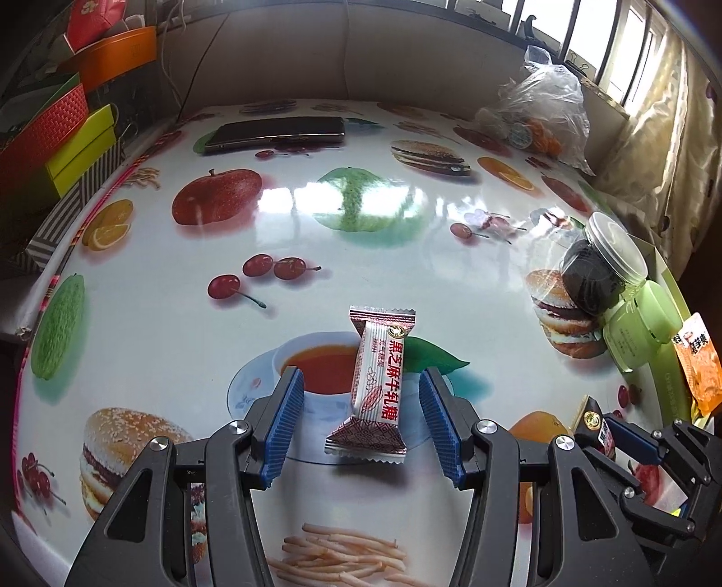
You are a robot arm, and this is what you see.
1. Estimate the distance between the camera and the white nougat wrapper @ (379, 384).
0.111 m
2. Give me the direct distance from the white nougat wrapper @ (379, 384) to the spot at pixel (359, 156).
0.230 m
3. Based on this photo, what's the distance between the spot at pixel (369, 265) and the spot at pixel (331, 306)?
0.038 m
